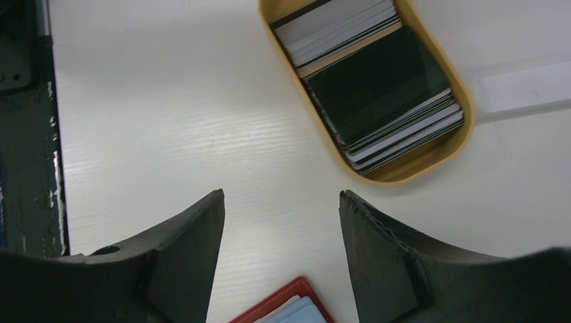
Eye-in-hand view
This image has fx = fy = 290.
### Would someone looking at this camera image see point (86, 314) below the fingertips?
Yes.

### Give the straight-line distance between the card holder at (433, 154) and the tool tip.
4.9 inches.

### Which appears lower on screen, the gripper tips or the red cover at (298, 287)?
The red cover at (298, 287).

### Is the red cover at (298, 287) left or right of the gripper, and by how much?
Right: 0.5 inches.

